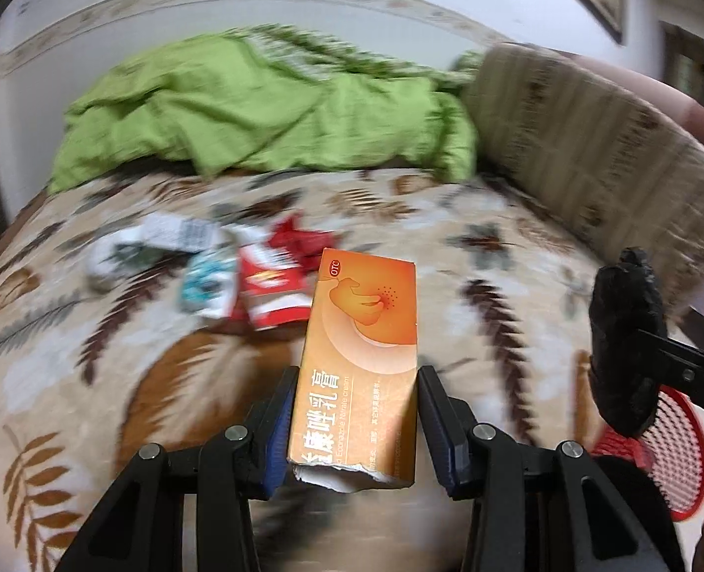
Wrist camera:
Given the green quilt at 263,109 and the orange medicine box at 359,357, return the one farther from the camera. green quilt
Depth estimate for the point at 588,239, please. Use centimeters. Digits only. 51.5
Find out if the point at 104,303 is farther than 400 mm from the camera No.
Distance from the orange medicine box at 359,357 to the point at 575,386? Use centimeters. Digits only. 26.7
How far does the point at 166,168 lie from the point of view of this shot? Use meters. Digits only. 0.520
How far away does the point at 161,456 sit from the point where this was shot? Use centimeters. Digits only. 6.1
